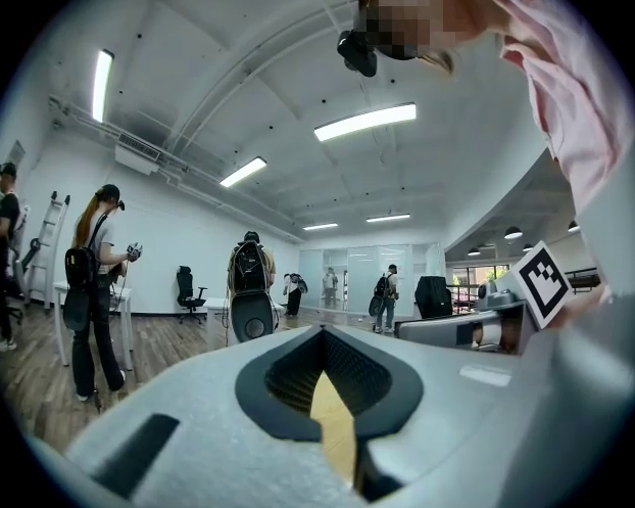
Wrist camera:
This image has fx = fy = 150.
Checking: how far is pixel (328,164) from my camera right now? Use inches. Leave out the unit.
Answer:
113.2
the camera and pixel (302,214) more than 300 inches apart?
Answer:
no
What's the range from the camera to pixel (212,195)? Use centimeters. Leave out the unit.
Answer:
312.9
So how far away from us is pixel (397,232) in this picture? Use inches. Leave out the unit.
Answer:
190.2
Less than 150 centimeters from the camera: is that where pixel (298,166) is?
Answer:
no
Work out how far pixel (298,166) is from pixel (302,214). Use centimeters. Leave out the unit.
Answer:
206.3
